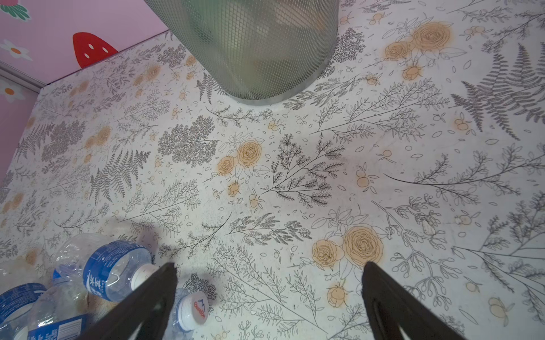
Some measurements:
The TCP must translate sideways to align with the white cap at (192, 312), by 8.4 cm left.
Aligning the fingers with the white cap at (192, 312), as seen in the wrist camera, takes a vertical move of 13.5 cm down.
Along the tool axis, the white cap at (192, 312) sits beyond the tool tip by 5.5 cm.
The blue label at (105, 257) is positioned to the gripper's left.
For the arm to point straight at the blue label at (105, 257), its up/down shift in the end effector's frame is 11.7 cm down.
